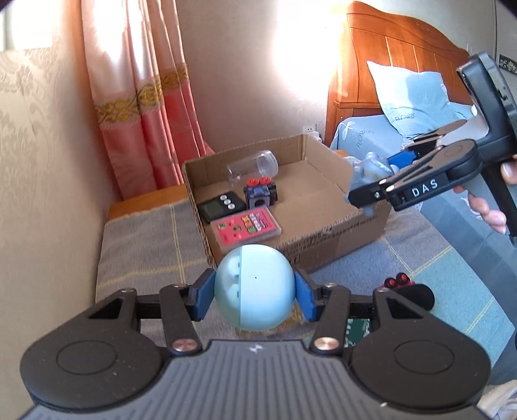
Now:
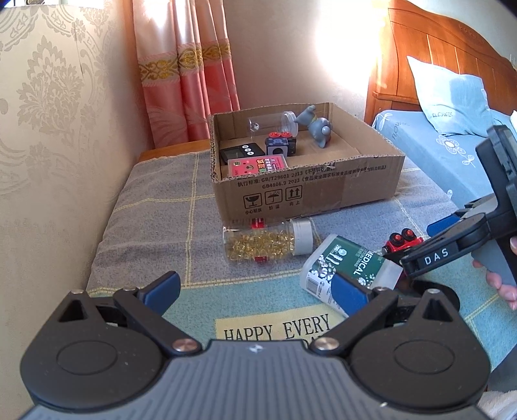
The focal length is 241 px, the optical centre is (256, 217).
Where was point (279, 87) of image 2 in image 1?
[238, 104]
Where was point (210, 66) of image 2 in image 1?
[169, 95]
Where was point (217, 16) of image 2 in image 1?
[173, 39]
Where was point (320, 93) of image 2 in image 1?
[279, 107]
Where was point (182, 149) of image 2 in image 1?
[153, 200]
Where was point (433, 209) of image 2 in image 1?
[417, 239]
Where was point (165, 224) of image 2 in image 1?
hidden
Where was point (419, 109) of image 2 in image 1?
[381, 112]
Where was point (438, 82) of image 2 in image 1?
[399, 84]
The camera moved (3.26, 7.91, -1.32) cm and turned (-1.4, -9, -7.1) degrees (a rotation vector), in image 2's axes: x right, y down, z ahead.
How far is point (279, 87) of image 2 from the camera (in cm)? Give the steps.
Same point in image 1: (238, 104)
Lens distortion: too large to triangulate
Depth ≈ 102.8 cm
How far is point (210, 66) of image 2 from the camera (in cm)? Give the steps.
Same point in image 1: (169, 95)
Lens distortion: too large to triangulate
Depth ≈ 61.3 cm
